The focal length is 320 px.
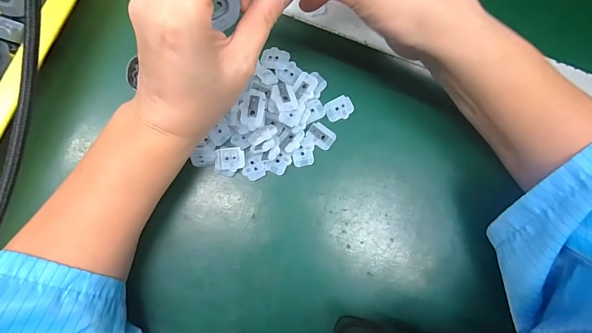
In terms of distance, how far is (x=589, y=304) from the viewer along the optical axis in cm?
19.2

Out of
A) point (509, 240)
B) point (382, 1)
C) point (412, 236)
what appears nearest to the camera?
point (382, 1)

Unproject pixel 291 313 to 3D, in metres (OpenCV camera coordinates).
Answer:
(-0.004, 0.108, 0.237)

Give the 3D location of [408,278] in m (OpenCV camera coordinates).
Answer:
(0.086, 0.086, 0.247)

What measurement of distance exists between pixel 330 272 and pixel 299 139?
103mm

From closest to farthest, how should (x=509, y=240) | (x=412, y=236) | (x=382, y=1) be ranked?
(x=382, y=1) < (x=509, y=240) < (x=412, y=236)

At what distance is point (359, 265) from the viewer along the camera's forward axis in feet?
0.804

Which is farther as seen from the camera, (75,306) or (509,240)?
(509,240)

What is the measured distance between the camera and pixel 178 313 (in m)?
0.227

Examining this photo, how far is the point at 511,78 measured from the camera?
0.183m

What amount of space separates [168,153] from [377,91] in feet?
0.543

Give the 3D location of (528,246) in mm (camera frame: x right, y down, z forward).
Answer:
(150, 52, 209)

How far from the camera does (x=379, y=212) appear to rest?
0.821ft

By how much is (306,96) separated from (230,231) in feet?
0.381

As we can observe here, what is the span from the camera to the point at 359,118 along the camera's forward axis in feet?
0.844

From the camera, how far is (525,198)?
206 millimetres

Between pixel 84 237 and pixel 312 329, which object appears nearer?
pixel 84 237

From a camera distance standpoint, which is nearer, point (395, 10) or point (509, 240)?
point (395, 10)

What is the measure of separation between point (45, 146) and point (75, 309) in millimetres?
130

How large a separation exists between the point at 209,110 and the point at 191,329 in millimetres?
154

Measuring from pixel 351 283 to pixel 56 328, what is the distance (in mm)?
183

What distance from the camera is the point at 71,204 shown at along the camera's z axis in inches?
7.10

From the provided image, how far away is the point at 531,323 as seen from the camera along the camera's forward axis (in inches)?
8.81
